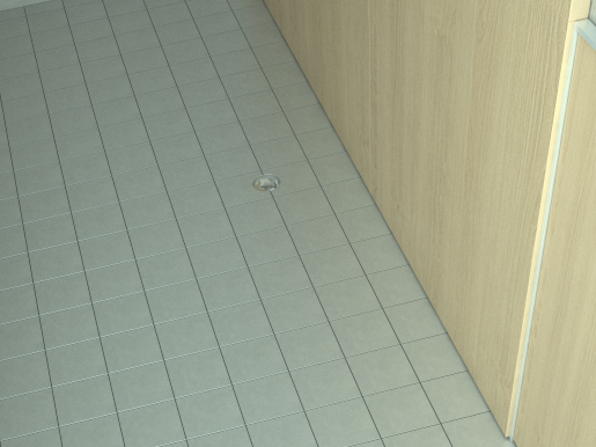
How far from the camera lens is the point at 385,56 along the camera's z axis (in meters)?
5.96

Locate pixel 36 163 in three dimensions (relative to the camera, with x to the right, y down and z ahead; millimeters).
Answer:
(-1822, -388, 7390)

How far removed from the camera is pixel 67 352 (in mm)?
5749

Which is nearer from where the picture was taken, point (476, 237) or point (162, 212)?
point (476, 237)

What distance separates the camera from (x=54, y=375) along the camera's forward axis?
5.60 metres

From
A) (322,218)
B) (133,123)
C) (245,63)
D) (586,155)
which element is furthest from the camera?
(245,63)

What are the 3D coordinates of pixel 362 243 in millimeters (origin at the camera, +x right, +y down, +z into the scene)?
(397, 126, 6373)

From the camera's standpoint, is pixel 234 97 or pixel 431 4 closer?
pixel 431 4

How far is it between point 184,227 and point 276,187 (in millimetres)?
691

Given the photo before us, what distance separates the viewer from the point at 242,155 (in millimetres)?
7267

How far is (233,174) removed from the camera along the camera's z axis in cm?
710

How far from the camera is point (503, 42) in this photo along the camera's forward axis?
4373mm

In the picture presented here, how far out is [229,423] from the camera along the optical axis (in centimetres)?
520

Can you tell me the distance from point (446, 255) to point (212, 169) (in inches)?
87.8

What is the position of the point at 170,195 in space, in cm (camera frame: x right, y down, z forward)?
(-84, -17, 696)

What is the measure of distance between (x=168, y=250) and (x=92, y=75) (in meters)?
2.34

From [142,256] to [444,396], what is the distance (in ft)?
7.28

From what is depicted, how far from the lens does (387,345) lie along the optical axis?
18.4ft

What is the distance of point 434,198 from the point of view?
5508mm

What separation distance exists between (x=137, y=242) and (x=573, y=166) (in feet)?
10.9

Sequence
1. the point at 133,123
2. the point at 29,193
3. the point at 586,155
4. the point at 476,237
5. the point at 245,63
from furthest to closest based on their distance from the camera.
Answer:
the point at 245,63 > the point at 133,123 > the point at 29,193 > the point at 476,237 > the point at 586,155

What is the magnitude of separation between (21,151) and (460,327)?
368 cm
